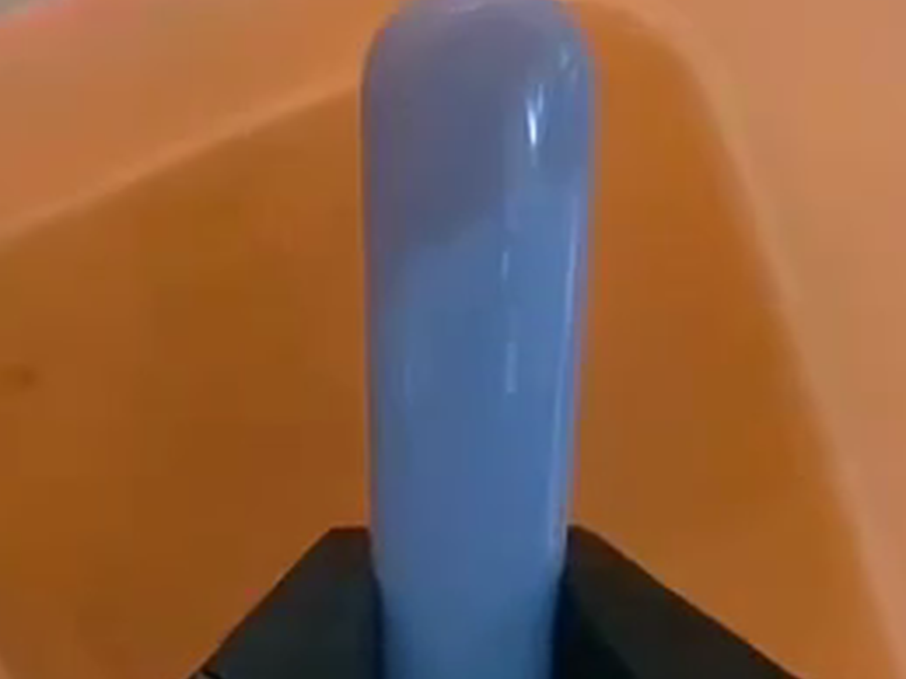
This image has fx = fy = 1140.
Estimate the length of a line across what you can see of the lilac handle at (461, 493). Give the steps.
Real span ≈ 1.4 cm
Edges: (372, 493), (568, 493)
Span in pixels = 568 - 372 = 196 px
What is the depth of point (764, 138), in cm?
14.3
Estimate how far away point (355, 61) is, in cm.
13.4
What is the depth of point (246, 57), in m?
0.13
